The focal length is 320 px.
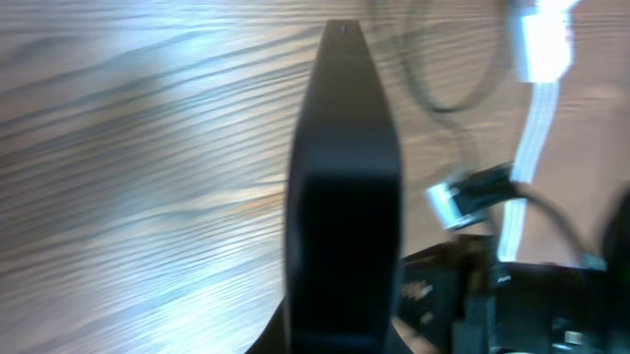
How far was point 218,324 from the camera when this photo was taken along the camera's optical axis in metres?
0.289

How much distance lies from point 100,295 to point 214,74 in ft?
0.596

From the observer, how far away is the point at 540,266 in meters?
0.209

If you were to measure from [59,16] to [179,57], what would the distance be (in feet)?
0.216

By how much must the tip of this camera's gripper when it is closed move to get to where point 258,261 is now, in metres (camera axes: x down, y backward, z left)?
(0.043, -0.199, 0.052)

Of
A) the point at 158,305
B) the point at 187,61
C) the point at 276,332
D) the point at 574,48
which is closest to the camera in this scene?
the point at 276,332

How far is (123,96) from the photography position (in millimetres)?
208

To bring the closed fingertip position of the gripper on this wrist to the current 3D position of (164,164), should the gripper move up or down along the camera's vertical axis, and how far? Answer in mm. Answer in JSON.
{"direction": "up", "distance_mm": 43}

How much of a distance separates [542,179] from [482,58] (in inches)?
11.52

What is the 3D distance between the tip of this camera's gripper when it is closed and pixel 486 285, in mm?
154

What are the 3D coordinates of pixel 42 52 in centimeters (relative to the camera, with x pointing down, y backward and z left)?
(-7.2, -18.3, 15.7)

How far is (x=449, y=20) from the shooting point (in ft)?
1.117

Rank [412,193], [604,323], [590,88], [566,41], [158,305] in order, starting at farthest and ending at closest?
[590,88] → [566,41] → [412,193] → [158,305] → [604,323]

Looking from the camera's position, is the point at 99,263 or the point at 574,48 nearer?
the point at 99,263

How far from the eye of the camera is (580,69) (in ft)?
1.708

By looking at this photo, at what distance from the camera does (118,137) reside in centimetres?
21.2

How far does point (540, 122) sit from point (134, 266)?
0.574 m

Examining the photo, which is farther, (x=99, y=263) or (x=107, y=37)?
(x=99, y=263)

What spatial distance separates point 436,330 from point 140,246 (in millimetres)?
220

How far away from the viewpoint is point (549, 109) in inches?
19.70

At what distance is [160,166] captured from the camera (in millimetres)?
230

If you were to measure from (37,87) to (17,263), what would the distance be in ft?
0.367

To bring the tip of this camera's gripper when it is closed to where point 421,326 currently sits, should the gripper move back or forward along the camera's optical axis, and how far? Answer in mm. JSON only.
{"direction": "forward", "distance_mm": 129}

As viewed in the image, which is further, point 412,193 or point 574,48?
point 574,48

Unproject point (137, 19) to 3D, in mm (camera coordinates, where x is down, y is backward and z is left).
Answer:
(-101, -201, 113)

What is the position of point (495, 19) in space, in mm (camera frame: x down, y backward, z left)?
(-190, -380, -215)

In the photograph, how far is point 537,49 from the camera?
421 millimetres
